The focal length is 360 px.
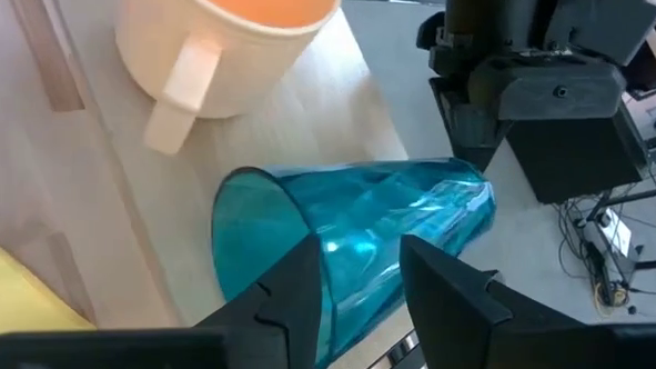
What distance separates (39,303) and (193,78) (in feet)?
0.740

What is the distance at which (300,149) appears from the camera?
0.772 feet

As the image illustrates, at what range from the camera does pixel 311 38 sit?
0.151 m

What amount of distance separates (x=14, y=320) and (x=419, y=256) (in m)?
0.279

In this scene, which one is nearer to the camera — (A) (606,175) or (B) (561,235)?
(A) (606,175)

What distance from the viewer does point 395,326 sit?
232 millimetres

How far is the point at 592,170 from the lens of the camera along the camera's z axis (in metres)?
1.982

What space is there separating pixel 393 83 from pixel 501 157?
2.872 ft

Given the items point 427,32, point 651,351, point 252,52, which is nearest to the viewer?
point 651,351

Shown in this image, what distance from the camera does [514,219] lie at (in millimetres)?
2052

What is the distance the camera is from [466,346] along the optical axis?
0.217ft

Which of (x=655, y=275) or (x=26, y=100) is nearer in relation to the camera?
(x=26, y=100)

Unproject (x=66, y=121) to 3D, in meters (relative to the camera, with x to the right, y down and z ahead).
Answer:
(-0.216, -0.052, 0.301)

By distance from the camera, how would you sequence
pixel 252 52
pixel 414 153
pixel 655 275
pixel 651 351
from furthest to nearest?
pixel 655 275, pixel 414 153, pixel 252 52, pixel 651 351

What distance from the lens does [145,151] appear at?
18.5 cm

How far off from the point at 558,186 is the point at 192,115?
2.464 meters

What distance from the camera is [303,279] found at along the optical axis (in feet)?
0.252

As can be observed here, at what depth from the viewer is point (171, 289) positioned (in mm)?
173

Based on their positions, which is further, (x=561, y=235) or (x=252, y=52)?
(x=561, y=235)

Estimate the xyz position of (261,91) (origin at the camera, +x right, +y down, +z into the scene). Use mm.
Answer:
(-33, -47, 184)

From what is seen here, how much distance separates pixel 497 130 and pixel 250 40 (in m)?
0.164

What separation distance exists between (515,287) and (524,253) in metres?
0.231

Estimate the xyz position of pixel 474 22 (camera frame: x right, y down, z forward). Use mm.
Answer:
(83, -91, 202)
